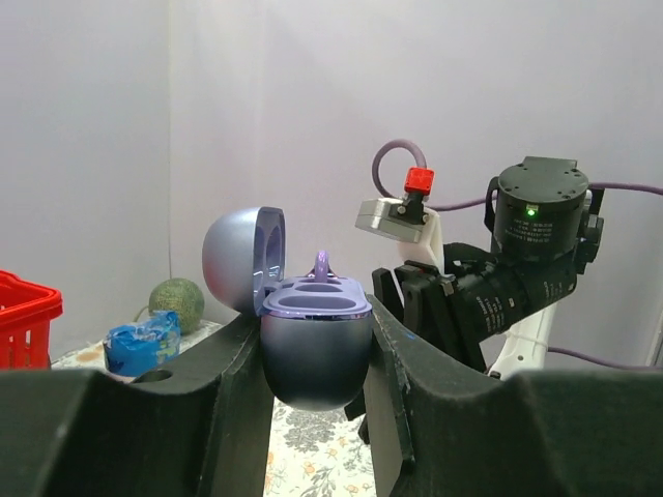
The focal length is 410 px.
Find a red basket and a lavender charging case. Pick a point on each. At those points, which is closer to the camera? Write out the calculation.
Red basket: at (28, 304), depth ~ 40.8 cm
Lavender charging case: at (316, 333), depth ~ 9.0 cm
Comparison: 9.0 < 40.8
Closer: lavender charging case
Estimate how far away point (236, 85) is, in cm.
87.4
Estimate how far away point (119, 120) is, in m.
0.830
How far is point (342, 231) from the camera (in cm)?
85.2
